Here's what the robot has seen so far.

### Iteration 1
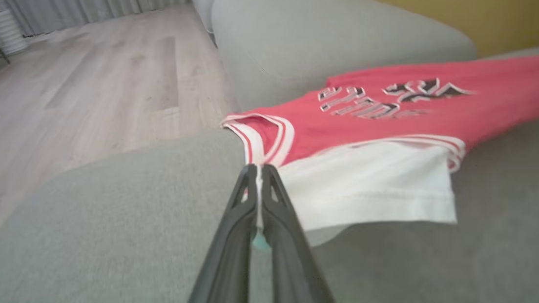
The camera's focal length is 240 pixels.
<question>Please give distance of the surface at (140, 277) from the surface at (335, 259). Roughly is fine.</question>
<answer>Around 14 centimetres, point to point.</answer>

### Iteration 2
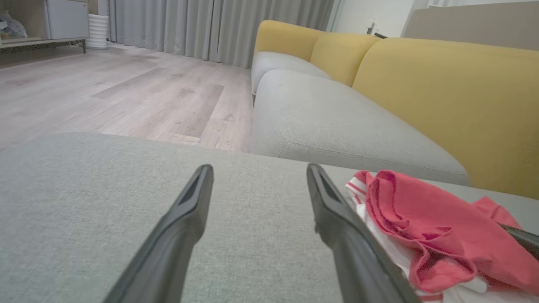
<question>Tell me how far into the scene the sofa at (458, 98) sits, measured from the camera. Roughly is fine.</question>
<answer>The camera is 79 centimetres from the sofa at (458, 98).</answer>
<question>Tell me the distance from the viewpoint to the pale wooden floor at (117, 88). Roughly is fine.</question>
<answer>Close to 156 centimetres.</answer>
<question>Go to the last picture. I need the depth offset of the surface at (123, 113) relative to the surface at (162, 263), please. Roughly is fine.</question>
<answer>By about 118 centimetres.</answer>
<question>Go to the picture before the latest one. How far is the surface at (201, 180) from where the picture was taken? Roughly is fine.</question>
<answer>Maybe 24 centimetres.</answer>
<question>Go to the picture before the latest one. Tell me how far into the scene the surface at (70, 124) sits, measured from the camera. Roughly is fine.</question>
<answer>Maybe 104 centimetres.</answer>
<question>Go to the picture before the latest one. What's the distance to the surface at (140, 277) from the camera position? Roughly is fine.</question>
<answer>It's about 17 centimetres away.</answer>
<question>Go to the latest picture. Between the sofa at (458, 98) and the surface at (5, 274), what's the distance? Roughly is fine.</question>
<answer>Best guess: 106 centimetres.</answer>
